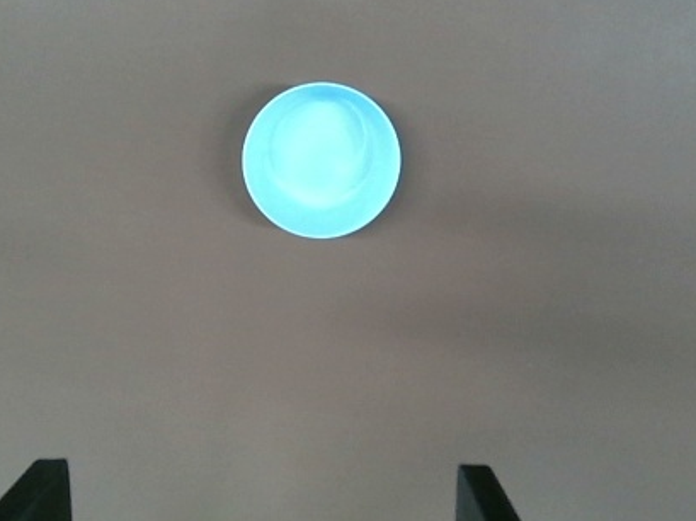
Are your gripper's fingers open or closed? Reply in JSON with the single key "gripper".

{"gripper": "open"}

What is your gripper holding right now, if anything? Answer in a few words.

Nothing

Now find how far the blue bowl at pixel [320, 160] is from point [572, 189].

21.2 centimetres.

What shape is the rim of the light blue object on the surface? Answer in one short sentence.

Its rim is round.

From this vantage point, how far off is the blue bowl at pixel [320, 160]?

53.9 centimetres.

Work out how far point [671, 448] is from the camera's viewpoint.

65.3 centimetres.

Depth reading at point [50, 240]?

55.0 centimetres.

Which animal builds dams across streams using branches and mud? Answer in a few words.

The beaver

